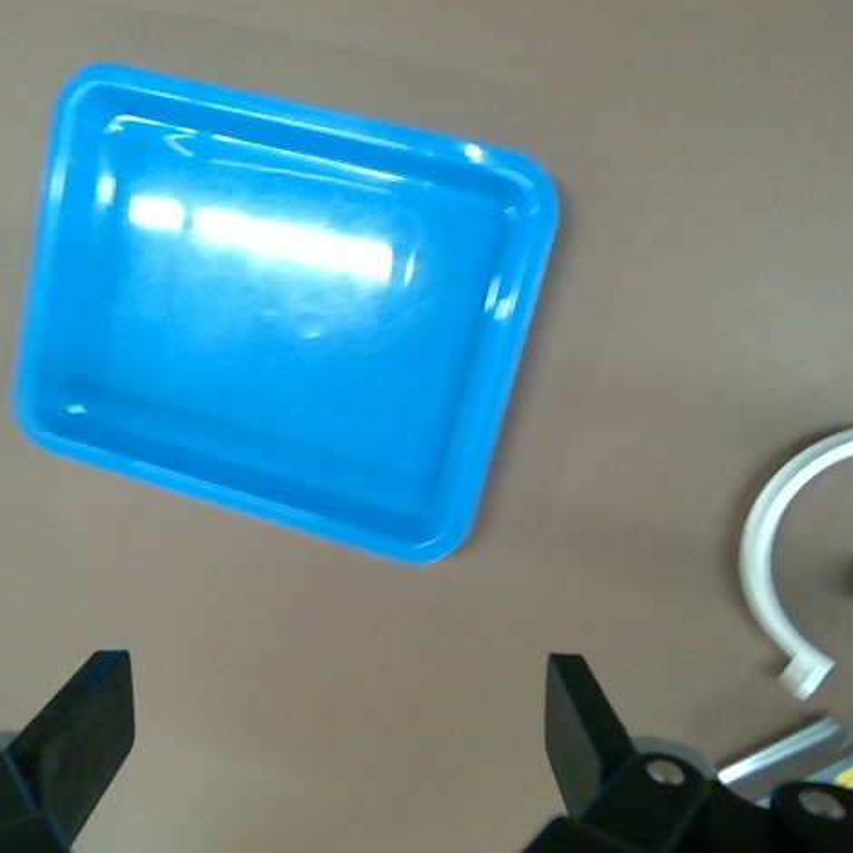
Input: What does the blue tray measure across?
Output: 33.2 cm
